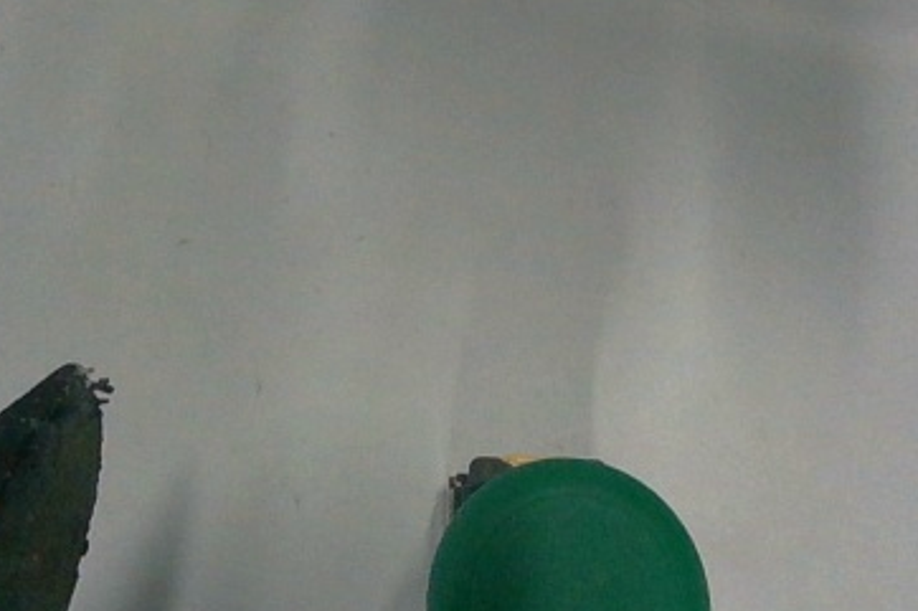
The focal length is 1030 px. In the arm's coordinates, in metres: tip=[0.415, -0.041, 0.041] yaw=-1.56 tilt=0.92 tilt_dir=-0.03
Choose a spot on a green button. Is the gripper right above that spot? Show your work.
Green button: at (569, 607)
Going straight down, the gripper lands at: (480, 468)
Error right in the picture ≈ 0.011 m
Error up in the picture ≈ -0.017 m
Picture right, in the arm's axes = (cos(yaw), sin(yaw)) = (cos(-1.56), sin(-1.56)) = (0.011, -1.000)
Picture up, in the arm's axes = (-sin(yaw), cos(yaw)) = (1.000, 0.011)
Move = error right * picture right + error up * picture up = 0.011 * (0.011, -1.000) + (-0.017) * (1.000, 0.011) = (-0.017, -0.011) m
Goal = tip + move = (0.415, -0.041) + (-0.017, -0.011) = (0.398, -0.052) m
Length of the move = sqrt((-0.017)^2 + (-0.011)^2) = 0.02025 m
Lined up (within 0.02 m)? 0.02025 >= 0.02, so no
